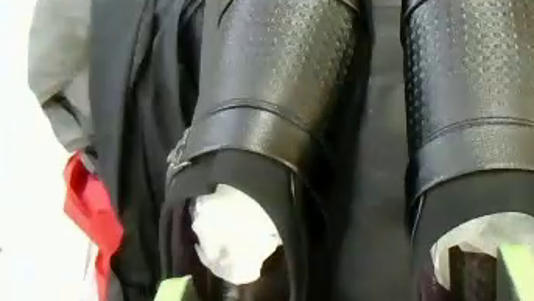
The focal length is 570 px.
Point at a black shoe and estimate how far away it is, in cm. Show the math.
Pixel: (284, 19)
Edges: (189, 132), (338, 159)
Apparent span = √((338 - 189)² + (159 - 132)²) = 151 px
True span ≈ 6.9 cm
Depth = focal length × true span / apparent span = 570 × 6.9 / 151 = 26.0 cm
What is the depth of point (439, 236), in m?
0.203
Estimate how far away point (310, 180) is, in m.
0.239
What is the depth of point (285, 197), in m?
0.225
